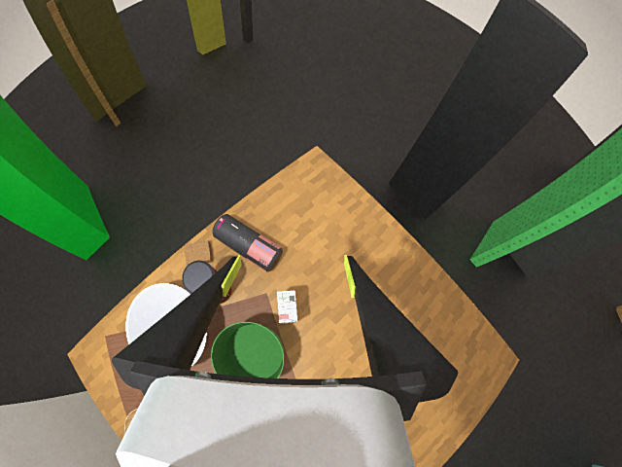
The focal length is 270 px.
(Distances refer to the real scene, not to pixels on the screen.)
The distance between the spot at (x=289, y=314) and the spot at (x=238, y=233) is 0.174 m.
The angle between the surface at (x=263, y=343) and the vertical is 90°.
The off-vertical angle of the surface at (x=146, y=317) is 28°.
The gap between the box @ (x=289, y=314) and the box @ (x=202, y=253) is 0.147 m.
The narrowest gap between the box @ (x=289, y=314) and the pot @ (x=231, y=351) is 0.018 m.
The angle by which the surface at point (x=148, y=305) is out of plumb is 28°.
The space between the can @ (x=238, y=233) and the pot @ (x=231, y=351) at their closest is 0.096 m.
